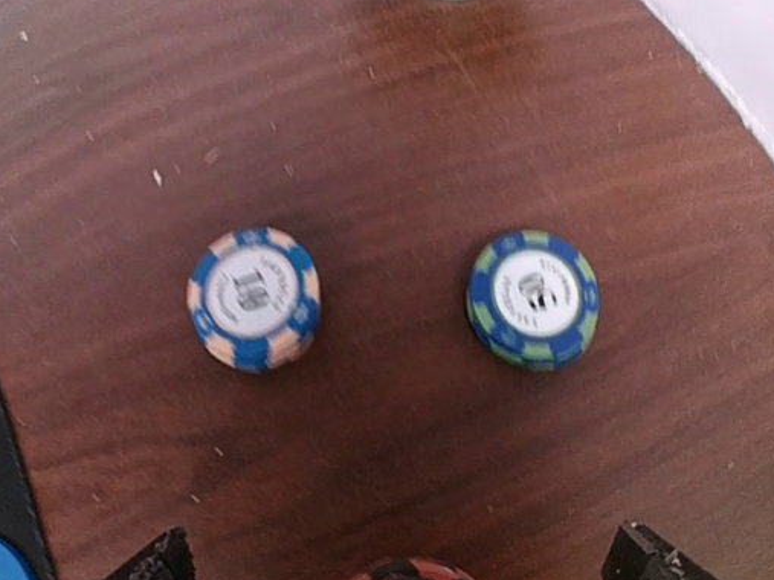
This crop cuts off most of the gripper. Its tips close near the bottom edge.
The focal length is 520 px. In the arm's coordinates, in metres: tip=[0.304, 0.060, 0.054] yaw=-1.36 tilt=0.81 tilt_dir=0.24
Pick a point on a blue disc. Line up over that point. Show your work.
Blue disc: pixel (533, 292)
Spot straight below the gripper: (407, 555)
Error right in the image ≈ 0.039 m
Error up in the image ≈ 0.071 m
Image right, in the arm's axes = (cos(yaw), sin(yaw)) = (cos(-1.36), sin(-1.36)) = (0.209, -0.978)
Image up, in the arm's axes = (-sin(yaw), cos(yaw)) = (0.978, 0.209)
Move = error right × image right + error up × image up = 0.039 × (0.209, -0.978) + 0.071 × (0.978, 0.209) = (0.078, -0.023) m
Target = tip + move = (0.304, 0.060) + (0.078, -0.023) = (0.382, 0.037) m
Distance to move = √(0.078² + (-0.023)²) = 0.081 m
Lined up before the move (within 0.02 m)? 0.081 ≥ 0.02, so no
